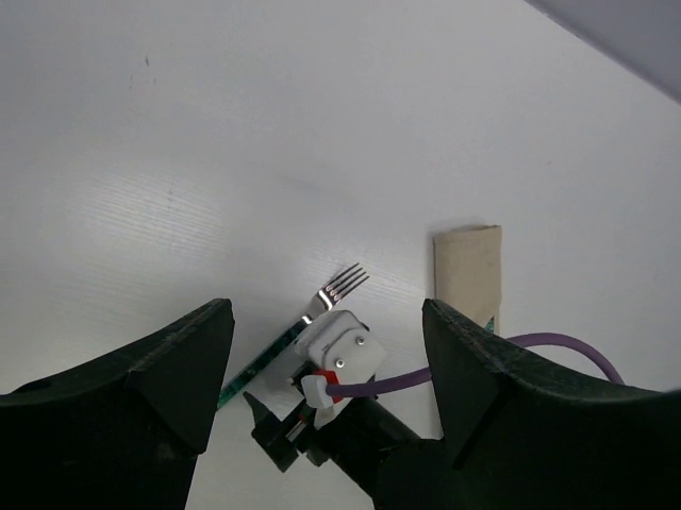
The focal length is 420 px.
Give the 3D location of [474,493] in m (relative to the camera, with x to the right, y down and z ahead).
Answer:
(0.030, 0.054, 0.096)

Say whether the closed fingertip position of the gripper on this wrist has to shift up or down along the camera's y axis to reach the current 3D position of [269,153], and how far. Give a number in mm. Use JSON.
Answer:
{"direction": "up", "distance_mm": 129}

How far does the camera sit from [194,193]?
410mm

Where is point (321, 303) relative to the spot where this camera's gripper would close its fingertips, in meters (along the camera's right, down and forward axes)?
(-0.018, 0.030, 0.304)

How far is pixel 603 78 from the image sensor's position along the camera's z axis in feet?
1.956

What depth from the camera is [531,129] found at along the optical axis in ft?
1.817

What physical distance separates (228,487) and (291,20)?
491 mm

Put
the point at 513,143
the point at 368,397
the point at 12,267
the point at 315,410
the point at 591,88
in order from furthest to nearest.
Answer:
the point at 591,88 → the point at 513,143 → the point at 12,267 → the point at 368,397 → the point at 315,410

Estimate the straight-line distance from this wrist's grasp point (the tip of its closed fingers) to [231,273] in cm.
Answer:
29.3

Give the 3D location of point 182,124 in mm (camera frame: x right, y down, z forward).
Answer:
(-158, -134, 406)

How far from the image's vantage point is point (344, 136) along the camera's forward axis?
463mm

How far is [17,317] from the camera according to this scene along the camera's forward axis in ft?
1.174

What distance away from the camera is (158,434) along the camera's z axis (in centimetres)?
9.0

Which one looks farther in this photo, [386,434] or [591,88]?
[591,88]

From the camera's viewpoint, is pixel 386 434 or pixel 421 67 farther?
pixel 421 67

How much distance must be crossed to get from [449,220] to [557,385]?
1.495 feet

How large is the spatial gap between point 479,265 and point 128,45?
432 millimetres

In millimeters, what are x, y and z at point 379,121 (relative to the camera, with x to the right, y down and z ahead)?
(41, -160, 478)

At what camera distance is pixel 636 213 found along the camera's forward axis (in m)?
0.627

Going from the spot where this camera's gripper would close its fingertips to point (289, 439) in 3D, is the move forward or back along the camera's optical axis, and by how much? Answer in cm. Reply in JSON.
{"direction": "forward", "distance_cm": 14.1}

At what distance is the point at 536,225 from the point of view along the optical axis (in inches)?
22.04

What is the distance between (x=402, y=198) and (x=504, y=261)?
16.8 centimetres

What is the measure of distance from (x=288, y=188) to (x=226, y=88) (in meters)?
0.118

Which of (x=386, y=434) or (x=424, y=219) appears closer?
(x=386, y=434)

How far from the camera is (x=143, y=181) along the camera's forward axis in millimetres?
394

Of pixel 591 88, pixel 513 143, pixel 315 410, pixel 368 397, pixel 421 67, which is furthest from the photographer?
pixel 591 88

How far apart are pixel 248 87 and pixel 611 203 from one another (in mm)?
534
